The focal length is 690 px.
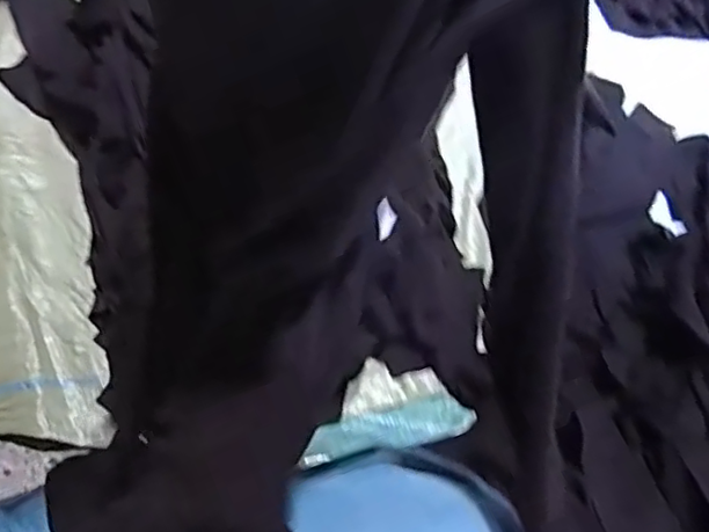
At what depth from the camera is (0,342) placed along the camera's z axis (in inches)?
33.62

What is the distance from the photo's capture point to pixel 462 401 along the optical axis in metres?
0.931

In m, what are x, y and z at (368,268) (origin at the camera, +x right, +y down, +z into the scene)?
(0.015, 0.003, 0.793)

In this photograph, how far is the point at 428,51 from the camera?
0.292m

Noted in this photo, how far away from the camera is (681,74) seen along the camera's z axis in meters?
1.175

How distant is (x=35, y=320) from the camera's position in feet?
2.882

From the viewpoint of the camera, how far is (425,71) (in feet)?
0.973

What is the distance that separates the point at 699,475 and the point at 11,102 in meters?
1.043

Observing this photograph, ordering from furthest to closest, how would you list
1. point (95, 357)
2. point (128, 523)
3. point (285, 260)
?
point (95, 357)
point (128, 523)
point (285, 260)

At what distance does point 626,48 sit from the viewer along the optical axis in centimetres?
116.7

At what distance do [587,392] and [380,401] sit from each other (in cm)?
25.2

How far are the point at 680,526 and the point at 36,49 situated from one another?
109.5 centimetres

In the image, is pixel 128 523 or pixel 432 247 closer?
pixel 128 523

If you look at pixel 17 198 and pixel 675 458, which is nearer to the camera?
pixel 675 458

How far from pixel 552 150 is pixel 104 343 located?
2.333 ft

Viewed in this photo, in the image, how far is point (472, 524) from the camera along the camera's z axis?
1.526ft

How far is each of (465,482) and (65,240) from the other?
2.236 ft

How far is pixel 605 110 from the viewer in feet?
3.449

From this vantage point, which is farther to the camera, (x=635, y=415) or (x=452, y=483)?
(x=635, y=415)

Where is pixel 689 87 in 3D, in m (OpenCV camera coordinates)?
(0.540, -0.289, 1.171)

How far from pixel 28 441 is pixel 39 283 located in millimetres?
210

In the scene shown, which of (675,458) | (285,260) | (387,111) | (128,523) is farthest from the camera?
(675,458)

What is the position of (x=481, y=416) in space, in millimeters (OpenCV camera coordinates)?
(164, 198, 925)
